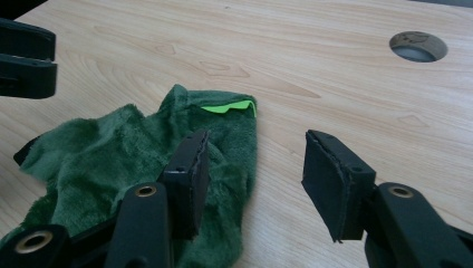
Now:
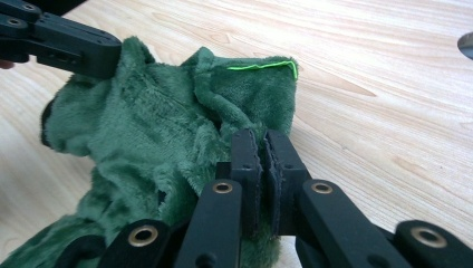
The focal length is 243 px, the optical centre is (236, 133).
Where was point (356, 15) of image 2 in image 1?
[298, 20]
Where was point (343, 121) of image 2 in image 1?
[289, 124]
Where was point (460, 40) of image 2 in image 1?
[391, 41]
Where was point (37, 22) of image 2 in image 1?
moved
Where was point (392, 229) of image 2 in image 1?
hidden
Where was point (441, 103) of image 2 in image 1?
[379, 100]
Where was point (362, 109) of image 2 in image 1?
[307, 112]
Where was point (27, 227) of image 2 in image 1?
out of view
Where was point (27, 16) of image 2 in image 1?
moved
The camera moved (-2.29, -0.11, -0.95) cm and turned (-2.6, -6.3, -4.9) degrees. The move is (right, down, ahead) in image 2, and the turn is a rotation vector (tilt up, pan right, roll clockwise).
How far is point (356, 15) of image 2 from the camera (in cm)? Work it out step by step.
In image 1: (298, 20)
Lens distortion: small
Corrected for the turn = (298, 20) rotated by (2.6, 6.3, 4.9) degrees = (340, 9)
Shift in x = 340 − 356 = -16 px
Pixels from centre = 340 − 236 = 104 px
Depth = (focal length × move right − pixels from centre × move ahead) / shift = (243 × (-2.29) − 104 × (-0.95)) / (-16) = (-556.47 − (-98.8)) / (-16) = -457.67 / (-16) = 28.6 cm
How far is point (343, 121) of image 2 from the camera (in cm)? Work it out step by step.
In image 1: (289, 124)
Lens distortion: small
Corrected for the turn = (289, 124) rotated by (2.6, 6.3, 4.9) degrees = (319, 118)
Shift in x = 319 − 343 = -24 px
Pixels from centre = 319 − 236 = 83 px
Depth = (focal length × move right − pixels from centre × move ahead) / shift = (243 × (-2.29) − 83 × (-0.95)) / (-24) = (-556.47 − (-78.85)) / (-24) = -477.62 / (-24) = 19.9 cm
